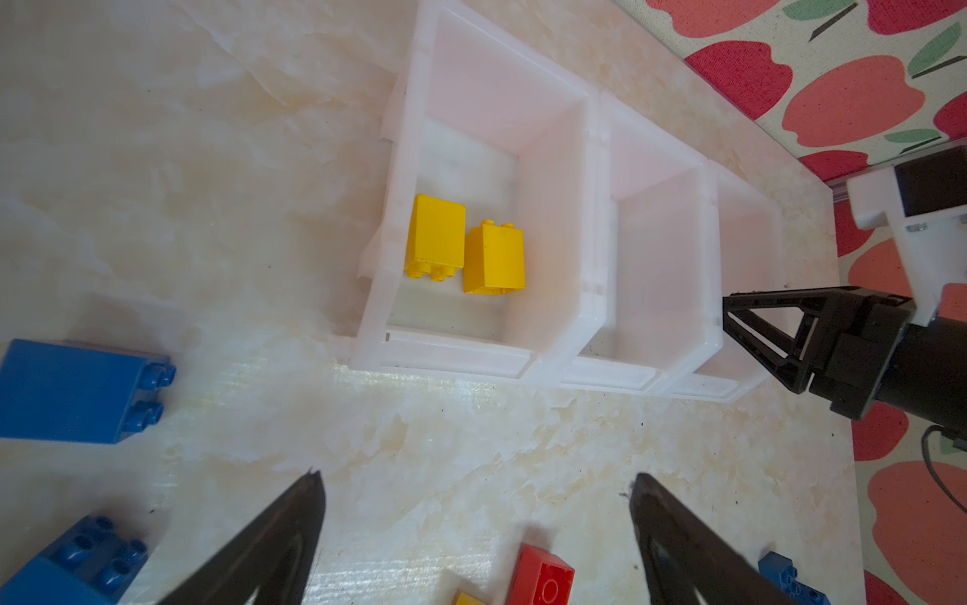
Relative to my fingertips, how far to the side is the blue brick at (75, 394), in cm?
Left 15.1 centimetres
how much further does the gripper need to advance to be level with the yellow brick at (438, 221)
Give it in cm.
14.1 centimetres
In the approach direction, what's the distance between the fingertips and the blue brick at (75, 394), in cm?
3.9 centimetres
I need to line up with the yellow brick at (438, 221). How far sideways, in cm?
Left 2.1 centimetres
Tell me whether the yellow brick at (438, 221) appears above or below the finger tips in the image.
Above
